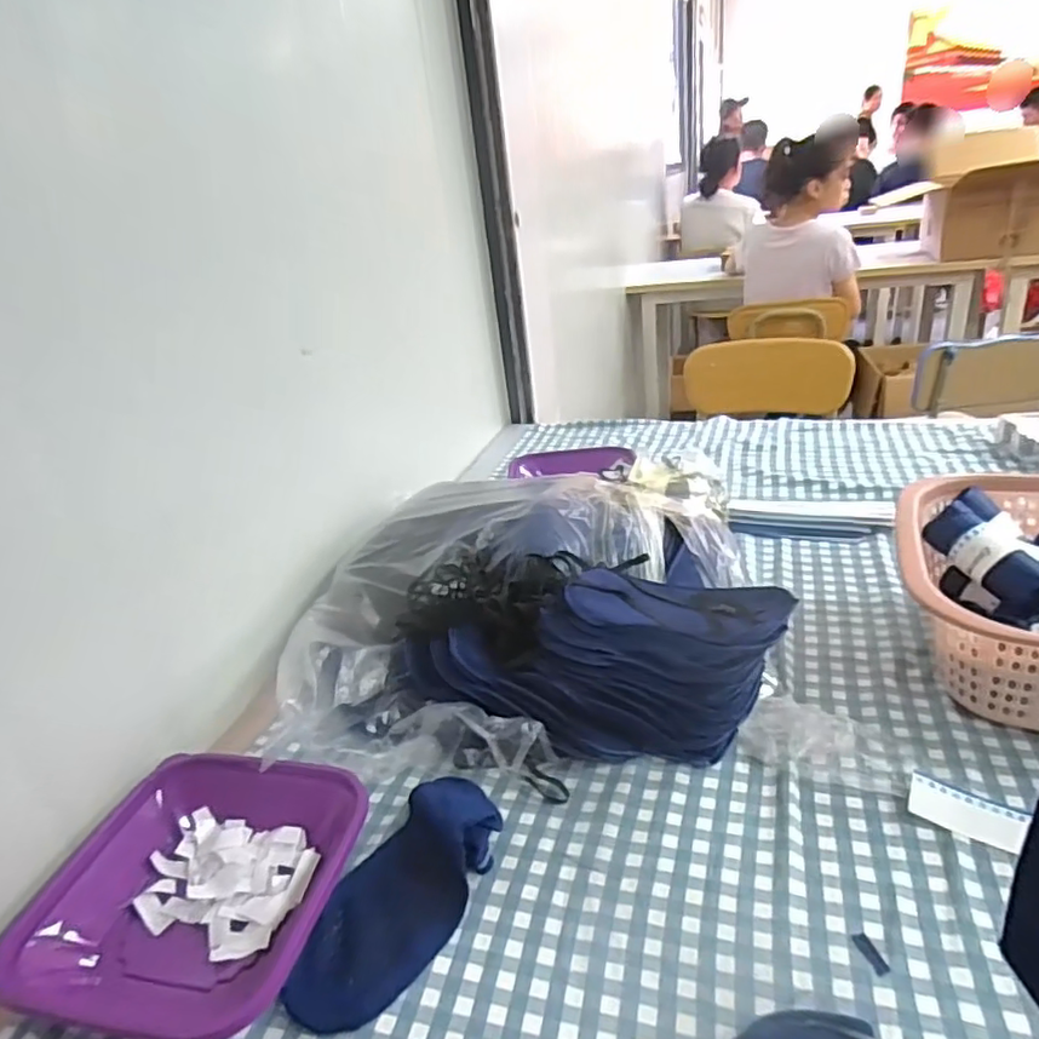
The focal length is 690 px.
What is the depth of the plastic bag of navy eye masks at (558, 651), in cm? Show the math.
Endpoints: (278, 671), (794, 606)
True size ~ 48.2 cm
Size in the image = sqrt((794 - 278)**2 + (671 - 606)**2) = 520 px
Distance from the camera = focal length * true size / size in the image = 690 * 48.2 / 520 = 64.0 cm
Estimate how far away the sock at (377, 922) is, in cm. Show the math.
Endpoints: (485, 794), (300, 1026)
True size ~ 19.0 cm
Size in the image = sqrt((485 - 300)**2 + (1026 - 794)**2) = 297 px
Distance from the camera = focal length * true size / size in the image = 690 * 19.0 / 297 = 44.1 cm
